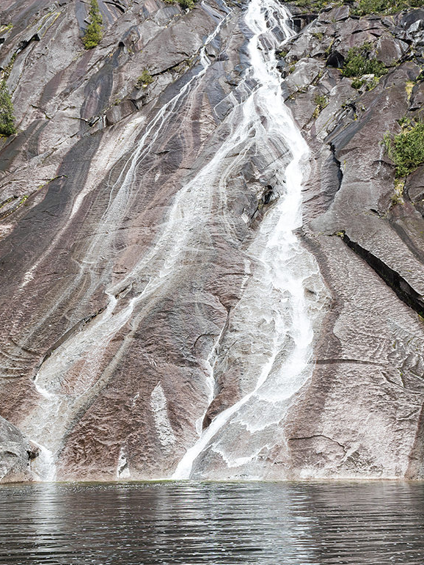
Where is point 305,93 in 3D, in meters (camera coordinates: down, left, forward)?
(-19.49, -9.65, 57.17)

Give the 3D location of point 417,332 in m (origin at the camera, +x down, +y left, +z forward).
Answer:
(2.63, -10.89, 28.97)

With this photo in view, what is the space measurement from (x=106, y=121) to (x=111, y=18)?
2406cm

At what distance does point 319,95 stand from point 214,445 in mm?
43143

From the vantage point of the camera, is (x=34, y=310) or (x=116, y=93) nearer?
(x=34, y=310)

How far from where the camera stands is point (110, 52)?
210 ft

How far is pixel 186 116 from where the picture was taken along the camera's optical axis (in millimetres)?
53028

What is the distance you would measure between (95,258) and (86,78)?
1219 inches

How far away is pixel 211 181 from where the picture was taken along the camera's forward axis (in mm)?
43979

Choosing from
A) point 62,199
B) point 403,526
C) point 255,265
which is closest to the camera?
point 403,526

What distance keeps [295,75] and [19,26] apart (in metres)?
35.2

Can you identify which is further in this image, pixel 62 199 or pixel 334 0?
pixel 334 0

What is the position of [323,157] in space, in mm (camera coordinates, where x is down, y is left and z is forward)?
(-10831, -9696, 47855)

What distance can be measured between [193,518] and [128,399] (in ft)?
50.1

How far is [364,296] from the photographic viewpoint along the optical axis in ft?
103

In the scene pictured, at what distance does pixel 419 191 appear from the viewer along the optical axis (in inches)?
1604

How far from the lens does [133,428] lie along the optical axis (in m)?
26.0

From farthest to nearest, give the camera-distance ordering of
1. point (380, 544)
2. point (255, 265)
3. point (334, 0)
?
point (334, 0)
point (255, 265)
point (380, 544)

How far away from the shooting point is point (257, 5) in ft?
265

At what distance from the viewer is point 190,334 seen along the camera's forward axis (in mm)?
30676

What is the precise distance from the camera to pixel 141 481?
2344 cm

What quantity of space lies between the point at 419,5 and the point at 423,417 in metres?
60.9

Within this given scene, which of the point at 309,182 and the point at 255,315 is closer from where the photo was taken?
the point at 255,315
